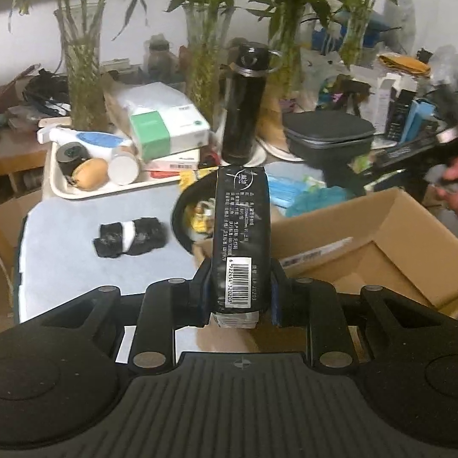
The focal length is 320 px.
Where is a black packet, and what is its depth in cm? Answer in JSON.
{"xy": [240, 258], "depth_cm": 12.4}
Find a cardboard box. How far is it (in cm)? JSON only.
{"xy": [384, 239], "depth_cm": 36.9}
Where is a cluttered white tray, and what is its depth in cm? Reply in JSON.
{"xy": [59, 185], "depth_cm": 48.8}
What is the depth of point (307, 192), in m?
0.56
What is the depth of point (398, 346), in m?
0.06
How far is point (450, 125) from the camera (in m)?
0.30
